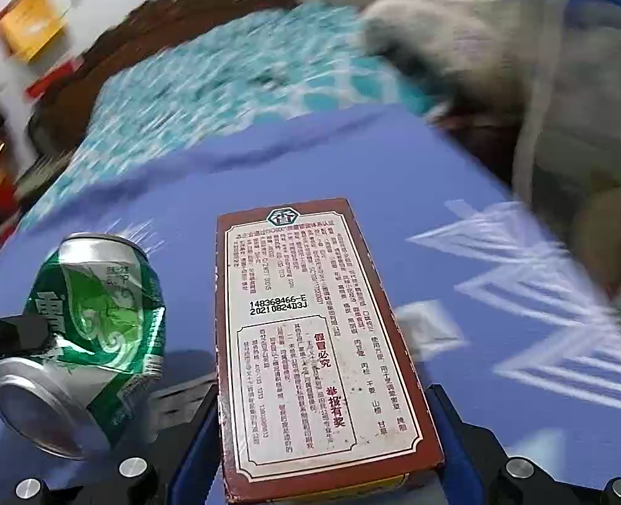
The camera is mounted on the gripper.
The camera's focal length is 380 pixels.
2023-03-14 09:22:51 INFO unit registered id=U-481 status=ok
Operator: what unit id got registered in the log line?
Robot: the registered unit id is U-481.
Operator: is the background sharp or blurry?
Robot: blurry, looks like motion blur
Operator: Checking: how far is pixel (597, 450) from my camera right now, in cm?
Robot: 10.4
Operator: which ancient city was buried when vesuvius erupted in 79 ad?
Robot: pompeii
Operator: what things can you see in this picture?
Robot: there's a brown box with a printed label, a crumpled green can, a blue cloth, a bed with teal bedding and some black gripper parts.
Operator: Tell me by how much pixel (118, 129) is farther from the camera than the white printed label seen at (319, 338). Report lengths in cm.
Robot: 93.6
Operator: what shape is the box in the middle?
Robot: it's a long rectangular box.
